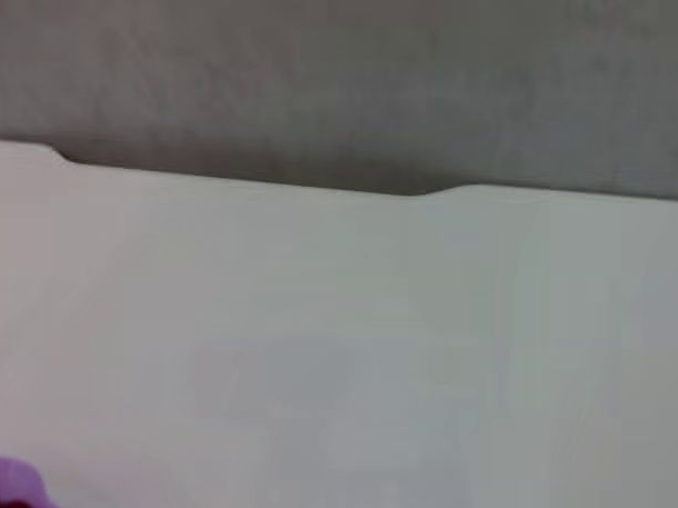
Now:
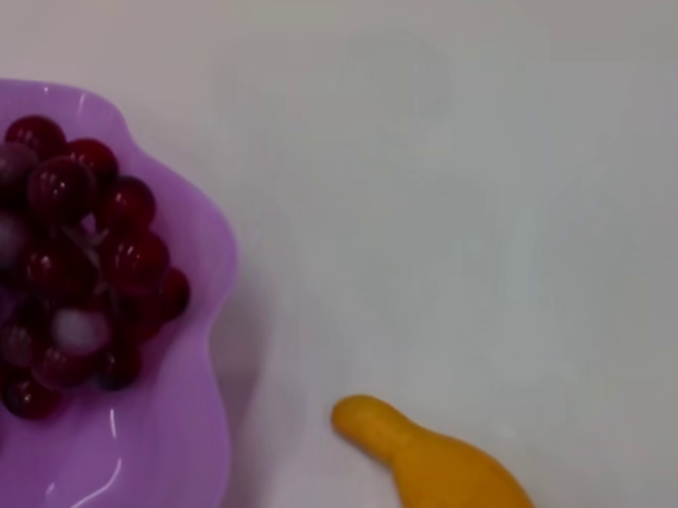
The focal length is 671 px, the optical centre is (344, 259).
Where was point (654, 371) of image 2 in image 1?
out of view
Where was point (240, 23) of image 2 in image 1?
[141, 384]
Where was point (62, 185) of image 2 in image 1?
out of view
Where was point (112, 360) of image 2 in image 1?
out of view
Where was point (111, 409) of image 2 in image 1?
out of view
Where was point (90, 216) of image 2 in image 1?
out of view
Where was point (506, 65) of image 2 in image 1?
[338, 397]
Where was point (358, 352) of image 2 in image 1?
out of view
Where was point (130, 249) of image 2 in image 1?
out of view
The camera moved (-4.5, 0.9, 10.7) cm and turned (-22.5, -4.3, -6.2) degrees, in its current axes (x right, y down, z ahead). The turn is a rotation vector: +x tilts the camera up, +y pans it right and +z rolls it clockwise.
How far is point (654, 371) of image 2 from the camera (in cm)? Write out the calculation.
Match in image 1: out of view, so can't triangulate
Depth ≈ 23.1 cm
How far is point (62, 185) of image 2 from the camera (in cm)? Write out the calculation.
Match in image 1: out of view, so can't triangulate
Depth ≈ 19.2 cm
